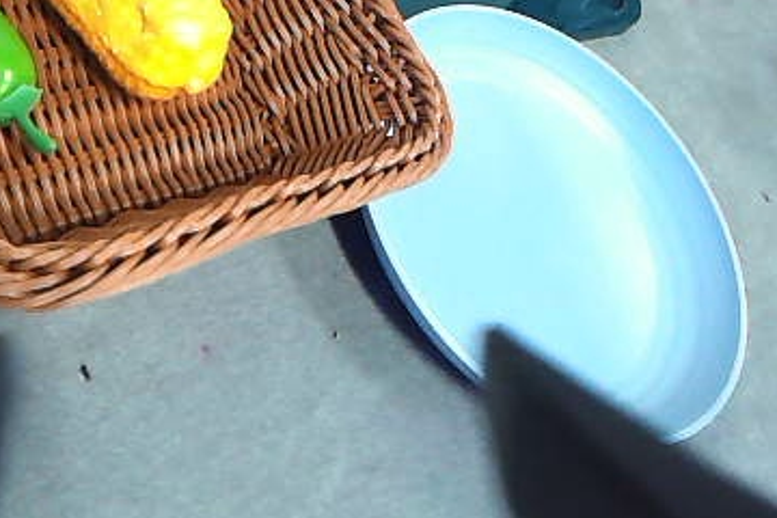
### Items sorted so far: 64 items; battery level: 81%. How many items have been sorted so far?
64 items

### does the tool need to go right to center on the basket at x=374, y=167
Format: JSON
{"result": true}

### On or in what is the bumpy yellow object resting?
In the brown woven basket.

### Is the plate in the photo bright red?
No, it is light blue.

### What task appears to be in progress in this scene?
Apparently moving toy produce between basket and plate.

